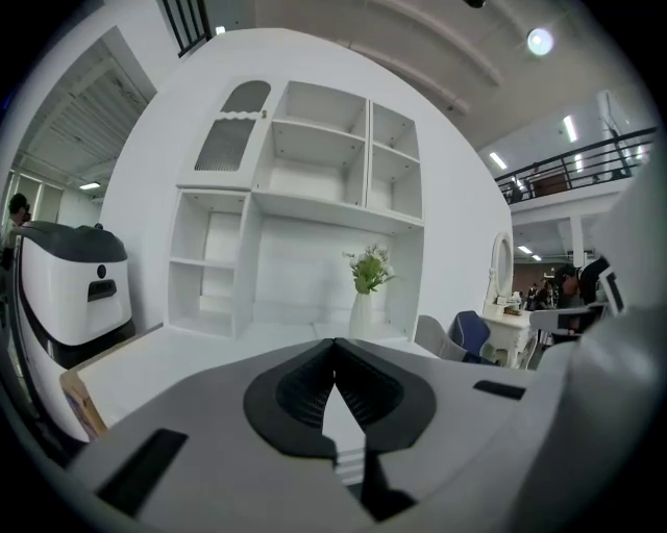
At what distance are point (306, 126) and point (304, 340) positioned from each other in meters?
0.810

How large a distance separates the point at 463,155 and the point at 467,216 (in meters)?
0.640

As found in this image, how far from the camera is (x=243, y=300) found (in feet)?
1.674

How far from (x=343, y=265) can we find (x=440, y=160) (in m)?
1.124

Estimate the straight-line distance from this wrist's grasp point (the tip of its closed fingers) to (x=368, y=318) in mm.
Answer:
379

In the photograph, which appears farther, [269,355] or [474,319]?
[474,319]

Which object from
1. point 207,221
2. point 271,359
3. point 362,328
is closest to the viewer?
point 271,359

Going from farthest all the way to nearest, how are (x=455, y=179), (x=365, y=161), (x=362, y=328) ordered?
1. (x=455, y=179)
2. (x=365, y=161)
3. (x=362, y=328)

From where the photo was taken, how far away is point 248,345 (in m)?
0.438

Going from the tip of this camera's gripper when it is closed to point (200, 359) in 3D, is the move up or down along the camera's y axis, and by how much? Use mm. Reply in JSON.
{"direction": "down", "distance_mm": 190}

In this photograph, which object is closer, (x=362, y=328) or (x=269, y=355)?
(x=269, y=355)

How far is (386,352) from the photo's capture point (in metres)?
0.083

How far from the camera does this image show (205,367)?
0.279 meters

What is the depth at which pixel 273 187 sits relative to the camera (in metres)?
0.685

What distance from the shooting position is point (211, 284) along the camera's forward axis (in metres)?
0.627

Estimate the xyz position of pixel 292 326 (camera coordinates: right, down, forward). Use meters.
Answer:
(-0.175, 0.271, 0.666)

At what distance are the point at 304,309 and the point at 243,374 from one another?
0.677 meters

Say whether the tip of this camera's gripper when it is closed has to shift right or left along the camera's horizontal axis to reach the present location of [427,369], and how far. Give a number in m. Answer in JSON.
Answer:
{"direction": "right", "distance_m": 0.039}

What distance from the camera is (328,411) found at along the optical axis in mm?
238

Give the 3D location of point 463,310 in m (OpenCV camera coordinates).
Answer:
(1.027, 0.354, 1.000)

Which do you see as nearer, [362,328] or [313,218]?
[362,328]

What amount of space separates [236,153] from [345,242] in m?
0.589

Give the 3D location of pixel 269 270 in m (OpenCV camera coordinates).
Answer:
(-0.284, 0.021, 0.691)

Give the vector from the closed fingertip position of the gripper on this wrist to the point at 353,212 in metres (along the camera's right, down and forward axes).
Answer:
(0.075, -0.251, 0.459)

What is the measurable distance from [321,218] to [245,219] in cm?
33.3

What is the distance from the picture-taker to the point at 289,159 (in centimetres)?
69.5

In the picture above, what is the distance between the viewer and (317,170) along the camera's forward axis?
728mm
